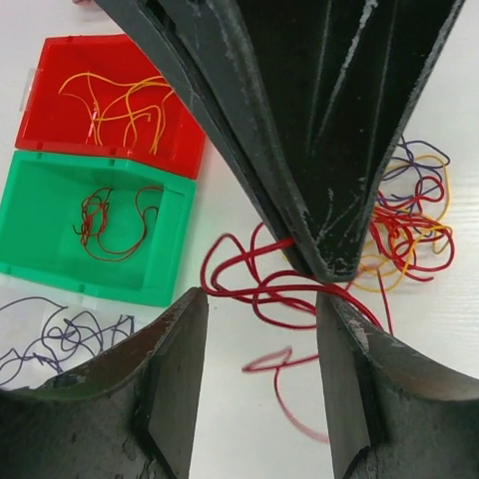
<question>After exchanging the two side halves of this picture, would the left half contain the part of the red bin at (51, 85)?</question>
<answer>no</answer>
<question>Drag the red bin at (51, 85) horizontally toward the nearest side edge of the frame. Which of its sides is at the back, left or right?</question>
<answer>right</answer>
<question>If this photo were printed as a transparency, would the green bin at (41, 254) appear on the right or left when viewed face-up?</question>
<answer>left</answer>
